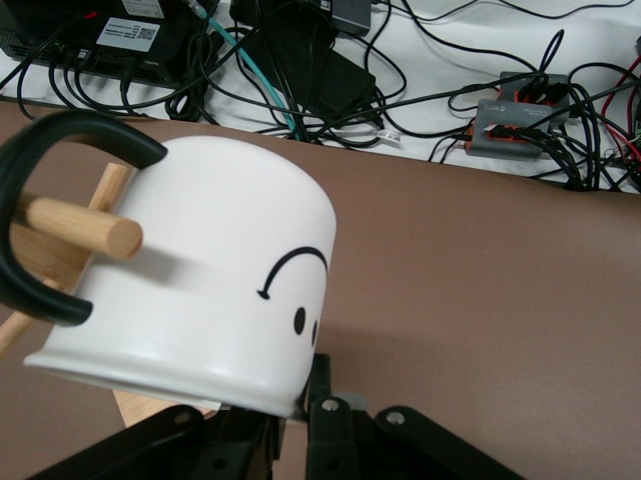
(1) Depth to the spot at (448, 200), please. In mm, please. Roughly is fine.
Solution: Approximately 476 mm.
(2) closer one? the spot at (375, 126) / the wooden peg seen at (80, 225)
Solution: The wooden peg seen at (80, 225) is closer.
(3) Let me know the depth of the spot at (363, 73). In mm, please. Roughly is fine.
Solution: Around 521 mm.
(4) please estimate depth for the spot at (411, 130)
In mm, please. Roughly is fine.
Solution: The spot at (411, 130) sits about 530 mm away.
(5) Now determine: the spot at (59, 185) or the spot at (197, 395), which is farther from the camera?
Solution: The spot at (59, 185) is the farther one.
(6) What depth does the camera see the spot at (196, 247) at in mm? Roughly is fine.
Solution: Depth: 113 mm.
